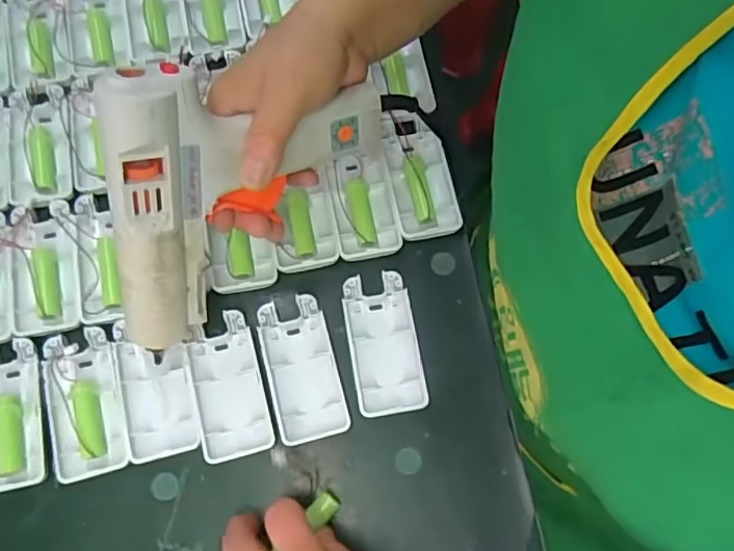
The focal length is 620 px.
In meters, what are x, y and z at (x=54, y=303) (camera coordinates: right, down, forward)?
(-0.217, 0.019, 0.429)

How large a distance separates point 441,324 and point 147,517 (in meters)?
0.231

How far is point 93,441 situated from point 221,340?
0.104 metres

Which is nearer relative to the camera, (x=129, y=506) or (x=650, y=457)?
(x=650, y=457)

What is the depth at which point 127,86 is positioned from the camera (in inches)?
11.77

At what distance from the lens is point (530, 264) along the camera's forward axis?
1.063 ft

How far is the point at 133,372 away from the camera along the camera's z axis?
0.418m

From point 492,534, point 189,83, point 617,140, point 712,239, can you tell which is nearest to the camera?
point 712,239

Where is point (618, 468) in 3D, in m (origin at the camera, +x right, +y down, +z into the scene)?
(0.119, 0.091, 0.292)

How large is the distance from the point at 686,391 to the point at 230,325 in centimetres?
28.4

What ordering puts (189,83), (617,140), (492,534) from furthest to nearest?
(492,534), (189,83), (617,140)

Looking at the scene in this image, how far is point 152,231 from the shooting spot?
343mm

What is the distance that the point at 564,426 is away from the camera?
31.7 cm

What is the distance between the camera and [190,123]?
1.066 ft

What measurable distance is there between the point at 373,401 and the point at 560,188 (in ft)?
0.632

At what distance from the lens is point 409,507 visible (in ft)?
1.306

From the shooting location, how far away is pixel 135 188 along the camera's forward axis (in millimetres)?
327

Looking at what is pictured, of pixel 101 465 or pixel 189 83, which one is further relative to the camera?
pixel 101 465

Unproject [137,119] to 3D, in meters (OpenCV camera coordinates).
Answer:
(-0.113, -0.077, 0.304)

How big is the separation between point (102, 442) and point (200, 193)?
0.183 m

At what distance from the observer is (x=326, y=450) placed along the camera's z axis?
409 mm

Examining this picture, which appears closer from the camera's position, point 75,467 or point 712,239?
point 712,239
